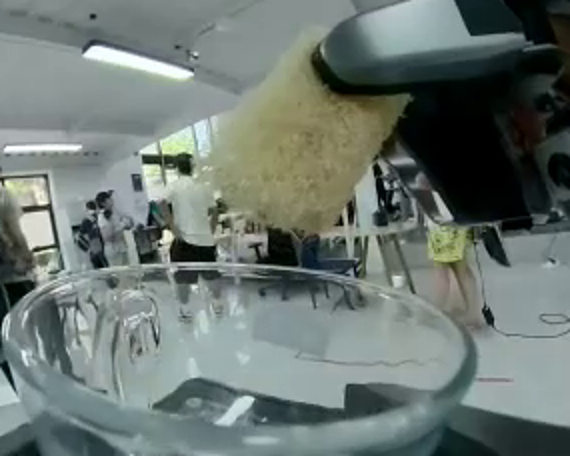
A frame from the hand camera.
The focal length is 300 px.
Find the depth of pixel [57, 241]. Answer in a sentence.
Its depth is about 474 centimeters.
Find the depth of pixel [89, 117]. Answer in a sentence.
Its depth is about 358 centimeters.
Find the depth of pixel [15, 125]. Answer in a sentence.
Its depth is about 277 centimeters.
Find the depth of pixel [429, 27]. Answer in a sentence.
Its depth is about 8 centimeters.
